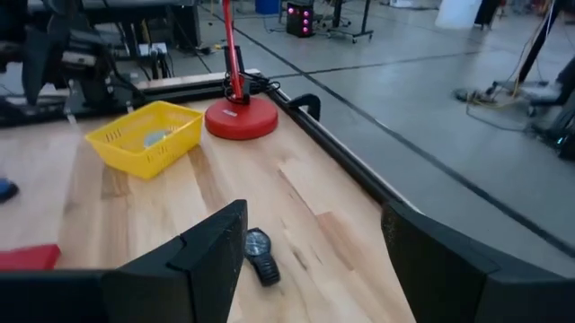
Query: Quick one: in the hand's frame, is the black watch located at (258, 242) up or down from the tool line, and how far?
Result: 14.9 cm down.
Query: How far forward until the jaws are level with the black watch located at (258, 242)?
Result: Roughly 18.6 cm.
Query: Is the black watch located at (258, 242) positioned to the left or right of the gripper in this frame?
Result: Left!
